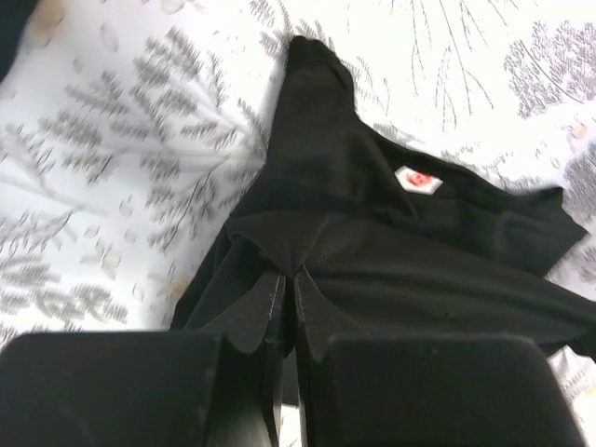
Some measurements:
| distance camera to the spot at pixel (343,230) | 18.6 centimeters |
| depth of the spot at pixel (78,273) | 18.9 centimeters |
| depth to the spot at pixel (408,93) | 19.1 centimeters |
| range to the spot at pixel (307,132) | 18.0 centimeters |
